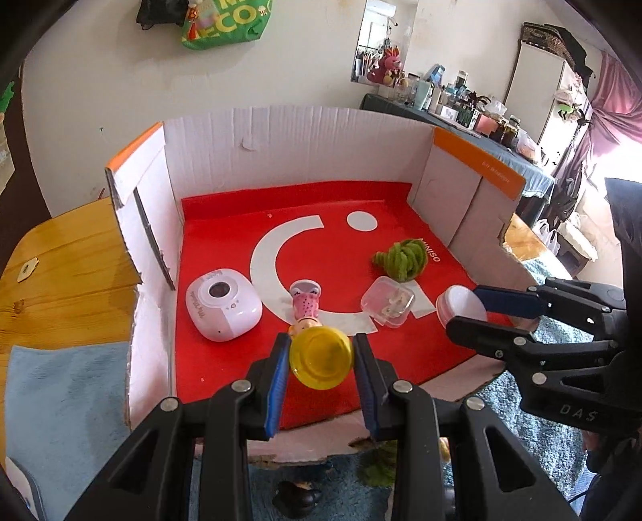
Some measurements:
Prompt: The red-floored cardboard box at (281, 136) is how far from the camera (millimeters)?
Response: Roughly 194 millimeters.

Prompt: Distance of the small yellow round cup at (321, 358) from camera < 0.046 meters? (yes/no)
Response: no

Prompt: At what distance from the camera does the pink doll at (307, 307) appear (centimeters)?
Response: Depth: 15.3 centimeters.

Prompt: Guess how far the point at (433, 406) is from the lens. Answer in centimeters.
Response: 6.5 centimeters from the camera.

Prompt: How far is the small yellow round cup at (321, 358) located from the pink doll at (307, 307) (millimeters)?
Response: The distance is about 48 millimeters.

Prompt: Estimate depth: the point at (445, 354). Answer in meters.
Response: Close to 0.151 meters.

